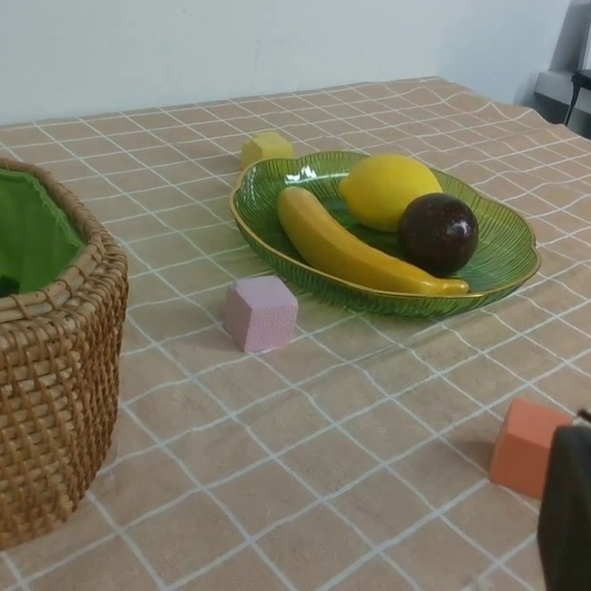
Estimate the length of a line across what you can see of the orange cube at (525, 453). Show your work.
Physical size ≈ 5.1 cm
Opposite edges: (511, 490), (544, 406)
Size in pixels = sqrt((544 - 511)^2 + (490 - 406)^2) = 90 px
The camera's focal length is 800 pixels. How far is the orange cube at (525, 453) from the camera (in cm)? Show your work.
Distance = focal length * physical size / size in pixels = 800 * 5.1 / 90 = 45.3 cm
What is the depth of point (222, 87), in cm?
97.7
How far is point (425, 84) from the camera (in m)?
1.183
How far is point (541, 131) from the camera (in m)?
1.068
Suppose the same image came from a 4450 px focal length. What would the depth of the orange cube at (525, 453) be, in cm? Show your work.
Distance = focal length * physical size / size in pixels = 4450 * 5.1 / 90 = 252.2 cm
